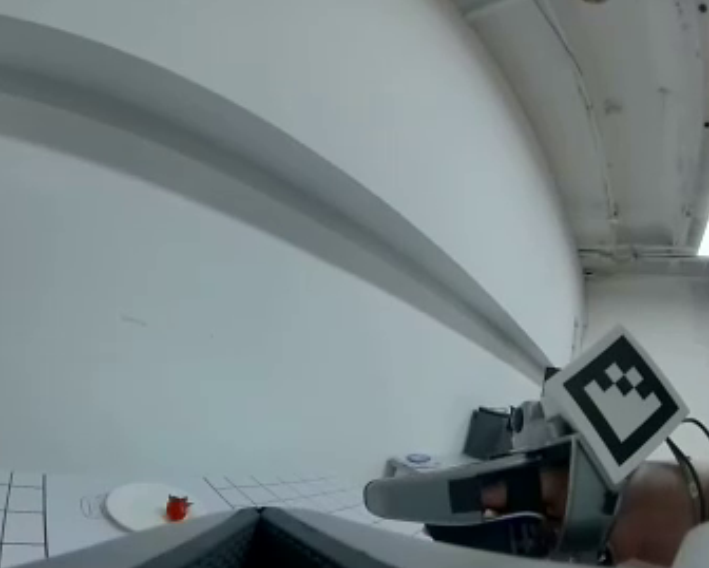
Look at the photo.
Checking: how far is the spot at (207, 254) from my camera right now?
Roughly 25.4 in.

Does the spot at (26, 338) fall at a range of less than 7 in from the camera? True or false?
False.

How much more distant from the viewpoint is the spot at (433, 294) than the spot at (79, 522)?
It's 43.7 in farther away.

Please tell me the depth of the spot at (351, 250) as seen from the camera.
The spot at (351, 250) sits about 38.5 in away.

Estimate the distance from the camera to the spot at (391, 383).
The depth is 43.3 in.

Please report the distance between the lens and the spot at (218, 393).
The depth is 24.8 in.

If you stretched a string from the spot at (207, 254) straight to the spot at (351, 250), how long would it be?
That's roughly 17.7 in.

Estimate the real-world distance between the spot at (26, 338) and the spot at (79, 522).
The distance is about 13.7 in.

